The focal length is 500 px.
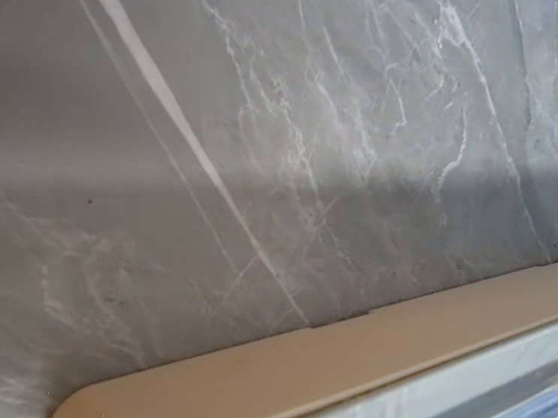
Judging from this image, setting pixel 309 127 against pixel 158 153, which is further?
pixel 309 127

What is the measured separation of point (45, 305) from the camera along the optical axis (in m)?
0.136

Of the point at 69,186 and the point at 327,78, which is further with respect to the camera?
the point at 327,78

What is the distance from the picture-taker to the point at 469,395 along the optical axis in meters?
0.143

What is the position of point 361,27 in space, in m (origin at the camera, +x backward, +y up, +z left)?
(-0.198, 0.061, -0.031)

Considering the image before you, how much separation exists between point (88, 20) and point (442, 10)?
145mm

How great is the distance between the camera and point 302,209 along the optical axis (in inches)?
7.16

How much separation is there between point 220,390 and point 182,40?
9.6 cm

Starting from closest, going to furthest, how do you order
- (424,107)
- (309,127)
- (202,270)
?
1. (202,270)
2. (309,127)
3. (424,107)

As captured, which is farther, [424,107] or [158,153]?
[424,107]

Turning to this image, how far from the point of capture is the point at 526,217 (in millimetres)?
259

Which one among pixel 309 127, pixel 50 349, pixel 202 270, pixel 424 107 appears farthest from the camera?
pixel 424 107

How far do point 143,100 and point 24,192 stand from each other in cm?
4.0

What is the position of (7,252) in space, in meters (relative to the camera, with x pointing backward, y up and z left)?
(-0.131, -0.011, 0.069)

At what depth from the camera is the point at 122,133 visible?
0.487 ft

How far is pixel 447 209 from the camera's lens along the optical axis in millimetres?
225

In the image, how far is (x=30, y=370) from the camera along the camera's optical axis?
5.22 inches

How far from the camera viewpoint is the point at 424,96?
21.7 cm

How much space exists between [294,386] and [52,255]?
0.237 ft

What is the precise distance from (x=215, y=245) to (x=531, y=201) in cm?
18.2

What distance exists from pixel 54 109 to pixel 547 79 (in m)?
0.238

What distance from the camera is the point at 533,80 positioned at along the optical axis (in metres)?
0.261

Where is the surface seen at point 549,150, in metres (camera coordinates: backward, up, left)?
(-0.270, 0.027, -0.143)
